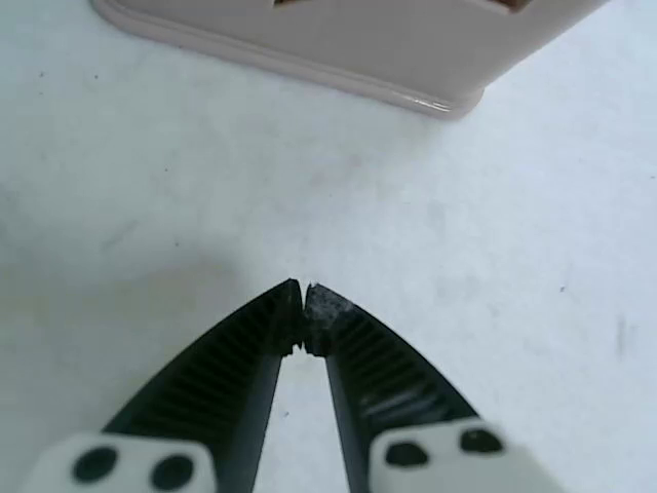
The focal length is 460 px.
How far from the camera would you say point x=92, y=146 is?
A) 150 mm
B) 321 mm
A
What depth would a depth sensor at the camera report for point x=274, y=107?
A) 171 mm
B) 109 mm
A
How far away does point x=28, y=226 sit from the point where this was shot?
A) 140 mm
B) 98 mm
A
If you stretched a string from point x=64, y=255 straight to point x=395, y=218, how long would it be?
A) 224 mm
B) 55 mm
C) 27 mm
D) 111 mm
D
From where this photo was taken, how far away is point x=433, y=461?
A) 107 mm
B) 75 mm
B
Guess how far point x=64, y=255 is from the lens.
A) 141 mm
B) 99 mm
A
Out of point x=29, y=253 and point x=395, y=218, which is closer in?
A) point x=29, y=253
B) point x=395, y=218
A
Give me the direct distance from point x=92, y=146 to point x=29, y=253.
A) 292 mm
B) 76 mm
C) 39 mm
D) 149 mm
C
